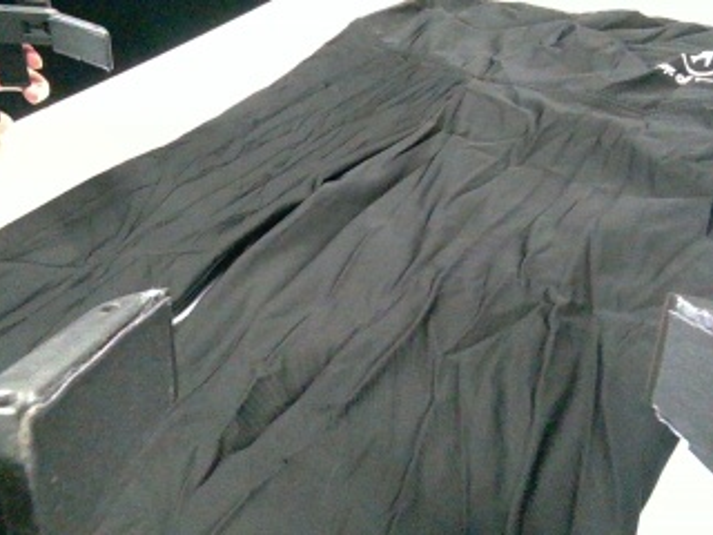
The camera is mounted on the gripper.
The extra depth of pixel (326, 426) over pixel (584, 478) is 1.3 inches.
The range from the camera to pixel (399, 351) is 7.2 inches.
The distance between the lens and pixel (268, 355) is 7.7 inches.
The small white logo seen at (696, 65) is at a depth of 10.4 inches.
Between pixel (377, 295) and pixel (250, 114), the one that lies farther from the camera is pixel (250, 114).
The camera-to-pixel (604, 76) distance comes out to 10.9 inches.
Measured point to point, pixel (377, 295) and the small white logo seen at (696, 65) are 8.9 inches apart.
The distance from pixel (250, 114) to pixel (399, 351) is 10.2 inches.
